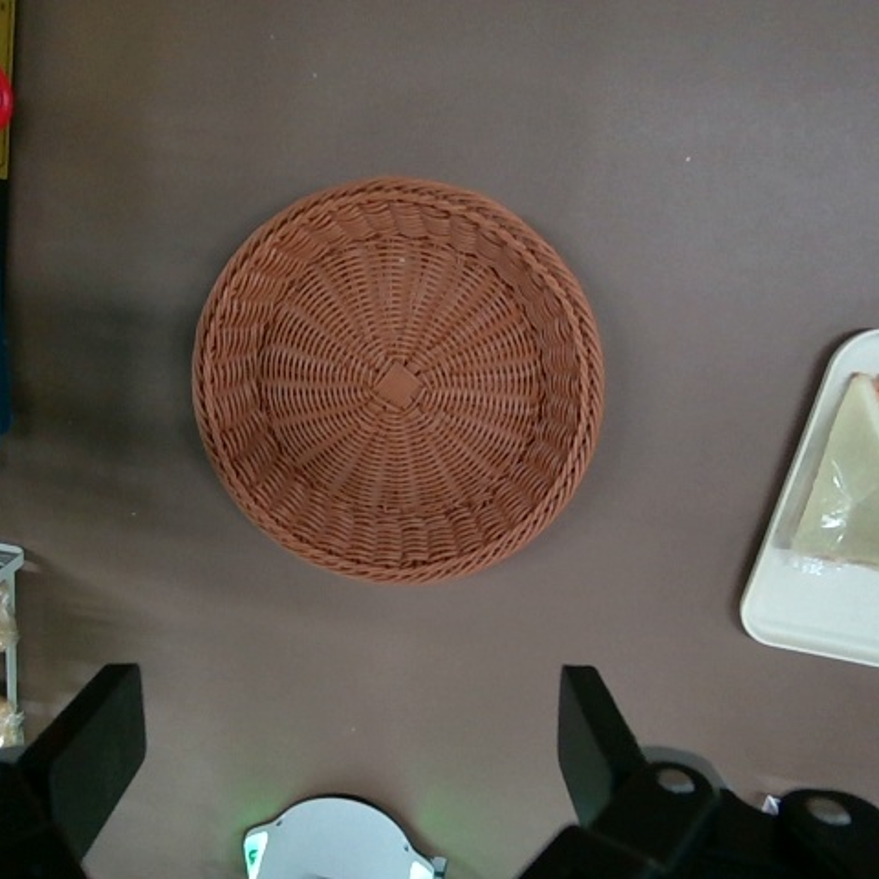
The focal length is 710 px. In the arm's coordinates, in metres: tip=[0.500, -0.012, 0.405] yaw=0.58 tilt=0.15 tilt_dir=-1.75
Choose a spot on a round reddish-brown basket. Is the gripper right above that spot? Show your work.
Round reddish-brown basket: at (400, 379)
Going straight down, the gripper lands at: (442, 379)
Error right in the image ≈ -0.032 m
Error up in the image ≈ -0.001 m
Image right, in the arm's axes = (cos(yaw), sin(yaw)) = (cos(0.58), sin(0.58)) = (0.836, 0.548)
Image up, in the arm's axes = (-sin(yaw), cos(yaw)) = (-0.548, 0.836)
Move = error right · image right + error up · image up = -0.032 · (0.836, 0.548) + (-0.001) · (-0.548, 0.836) = (-0.026, -0.018) m
Goal = tip + move = (0.500, -0.012) + (-0.026, -0.018) = (0.474, -0.030) m
Length of the move = √((-0.026)² + (-0.018)²) = 0.032 m
Lined up (within 0.02 m)? 0.032 ≥ 0.02, so no
